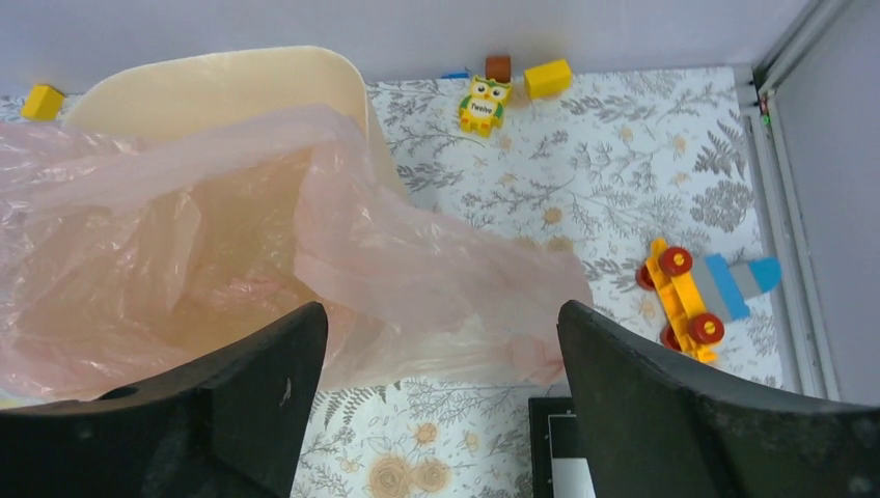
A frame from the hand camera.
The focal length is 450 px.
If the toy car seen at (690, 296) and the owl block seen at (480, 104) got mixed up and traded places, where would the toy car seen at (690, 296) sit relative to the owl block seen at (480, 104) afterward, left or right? left
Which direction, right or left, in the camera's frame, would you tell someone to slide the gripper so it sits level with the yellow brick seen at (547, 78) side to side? right
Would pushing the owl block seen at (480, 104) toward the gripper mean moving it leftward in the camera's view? yes
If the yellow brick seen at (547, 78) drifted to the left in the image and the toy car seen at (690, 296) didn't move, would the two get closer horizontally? no
